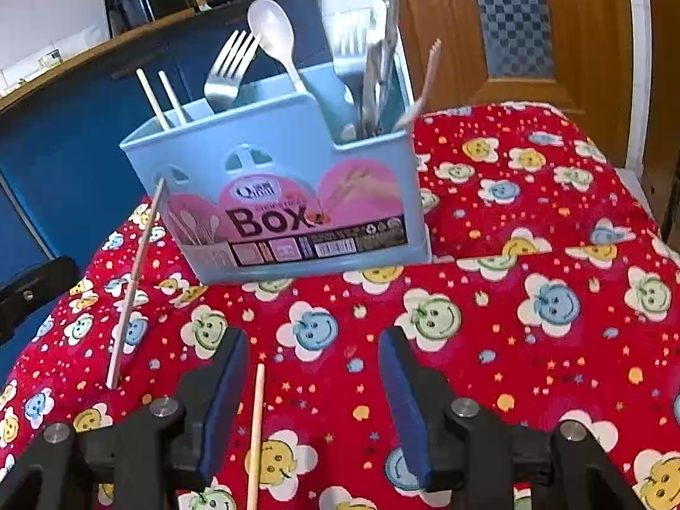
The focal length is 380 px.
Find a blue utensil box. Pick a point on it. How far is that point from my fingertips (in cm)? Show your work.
Where the fingertips would meet: pixel (315, 345), depth ≈ 12.9 cm
Blue utensil box: pixel (271, 192), depth ≈ 22.5 cm
Ahead = object depth - fingertip depth = 22.5 - 12.9 = 9.6 cm
Right of the fingertips ≈ -2.5 cm
Down from the fingertips ≈ -6.6 cm
Total distance = √(ahead² + right² + down²) = √(9.6² + (-2.5)² + (-6.6)²) = 11.9 cm
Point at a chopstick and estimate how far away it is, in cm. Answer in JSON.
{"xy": [162, 184], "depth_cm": 24.1}
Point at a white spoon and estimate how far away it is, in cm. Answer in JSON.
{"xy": [268, 20], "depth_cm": 23.9}
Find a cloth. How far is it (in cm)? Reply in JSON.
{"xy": [551, 306], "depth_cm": 18.5}
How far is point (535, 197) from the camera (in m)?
0.275
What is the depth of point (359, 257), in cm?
25.4
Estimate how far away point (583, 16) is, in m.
0.834
